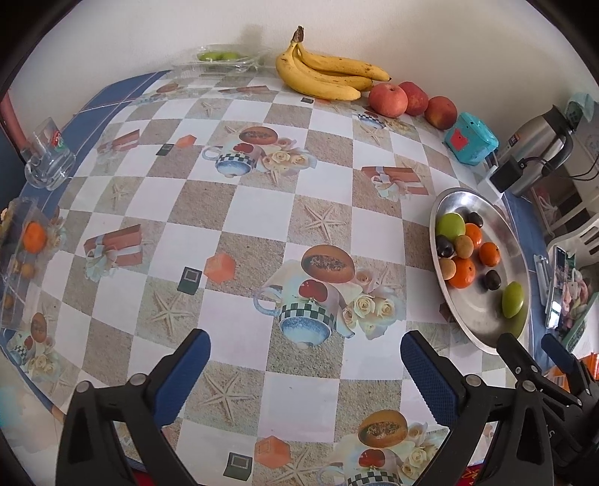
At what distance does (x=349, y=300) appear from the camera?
21.4 cm

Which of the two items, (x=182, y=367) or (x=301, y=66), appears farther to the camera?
(x=301, y=66)

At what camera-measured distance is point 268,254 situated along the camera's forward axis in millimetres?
220

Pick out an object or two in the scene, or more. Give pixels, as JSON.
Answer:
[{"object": "tangerine", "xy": [34, 237]}, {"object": "glass mug", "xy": [47, 161]}]

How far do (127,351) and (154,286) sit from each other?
7.3cm

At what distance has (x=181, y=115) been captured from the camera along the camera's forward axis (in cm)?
27.5

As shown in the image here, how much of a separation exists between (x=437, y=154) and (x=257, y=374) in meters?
0.431

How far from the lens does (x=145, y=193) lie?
22.3 cm

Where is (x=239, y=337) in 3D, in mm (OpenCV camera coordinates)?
(-55, 64, 187)

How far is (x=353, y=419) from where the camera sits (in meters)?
0.172

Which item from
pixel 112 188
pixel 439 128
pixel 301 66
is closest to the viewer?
pixel 112 188

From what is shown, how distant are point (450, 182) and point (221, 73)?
0.502 m

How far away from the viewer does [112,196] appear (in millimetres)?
214

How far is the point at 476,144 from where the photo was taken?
28.9 centimetres

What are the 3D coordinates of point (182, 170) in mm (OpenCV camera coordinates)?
(-150, -116, 241)

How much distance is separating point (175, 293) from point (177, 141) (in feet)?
0.722

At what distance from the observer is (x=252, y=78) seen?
1.132ft

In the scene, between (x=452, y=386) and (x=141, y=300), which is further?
(x=141, y=300)
